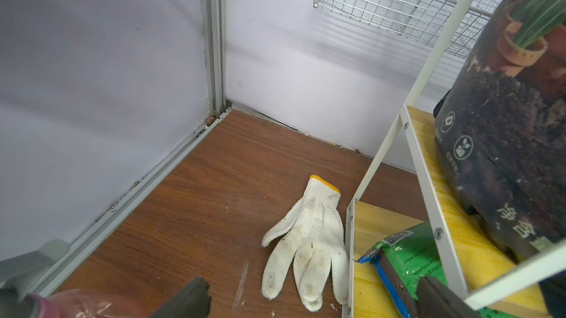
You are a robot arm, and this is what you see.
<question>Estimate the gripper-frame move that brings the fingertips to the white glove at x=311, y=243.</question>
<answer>Right 0.4 cm; down 14.7 cm; forward 16.9 cm.</answer>
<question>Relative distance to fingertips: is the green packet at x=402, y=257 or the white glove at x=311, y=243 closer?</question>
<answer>The green packet.</answer>
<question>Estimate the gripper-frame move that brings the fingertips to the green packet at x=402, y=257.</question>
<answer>Right 10.5 cm; down 11.0 cm; forward 11.3 cm.</answer>
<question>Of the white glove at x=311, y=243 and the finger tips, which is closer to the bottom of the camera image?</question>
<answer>The finger tips.</answer>
